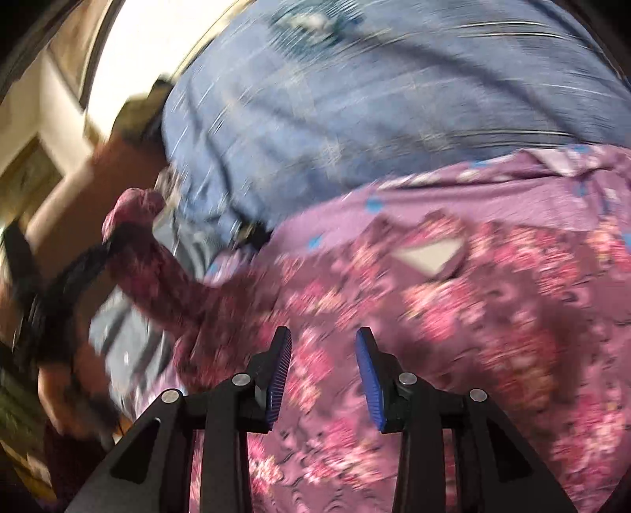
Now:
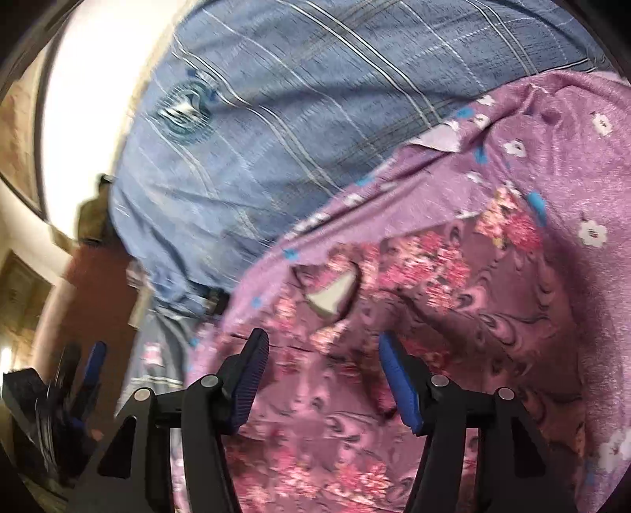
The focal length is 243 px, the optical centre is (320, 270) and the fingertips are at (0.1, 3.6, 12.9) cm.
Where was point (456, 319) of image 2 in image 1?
[562, 310]
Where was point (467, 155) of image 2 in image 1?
[571, 183]
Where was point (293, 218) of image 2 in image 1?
[386, 171]
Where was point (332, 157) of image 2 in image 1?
[453, 129]
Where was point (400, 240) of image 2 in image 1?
[513, 228]
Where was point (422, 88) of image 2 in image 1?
[550, 113]
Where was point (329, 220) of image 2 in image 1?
[430, 186]
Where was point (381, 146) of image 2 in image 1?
[500, 140]
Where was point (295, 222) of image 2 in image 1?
[389, 175]
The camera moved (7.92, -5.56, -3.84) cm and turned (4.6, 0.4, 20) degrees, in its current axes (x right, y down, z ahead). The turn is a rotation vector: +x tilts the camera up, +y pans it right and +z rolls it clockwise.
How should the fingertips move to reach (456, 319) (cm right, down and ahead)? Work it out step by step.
Match in image 1: (562, 310)
Lens distortion: too large to triangulate
Depth by eye ~ 13.9 cm
Right of the camera ~ 8.9 cm
Down from the camera ~ 3.2 cm
Offset = (right, down, depth) - fingertips = (8.9, 3.2, 13.9) - (0.1, 3.6, 12.9) = (8.8, -0.4, 1.0) cm
Would closing now pinch that exact spot? no
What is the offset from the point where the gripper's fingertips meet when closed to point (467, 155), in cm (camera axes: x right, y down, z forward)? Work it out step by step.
Match in image 1: (571, 183)
Lens distortion: too large to triangulate
Depth by eye ~ 18.2 cm
Right of the camera ~ 14.1 cm
Down from the camera ~ -10.9 cm
Offset = (right, down, depth) - fingertips = (14.1, -10.9, 18.2) - (0.1, 3.6, 12.9) = (14.0, -14.5, 5.3) cm
Would closing now pinch that exact spot? no
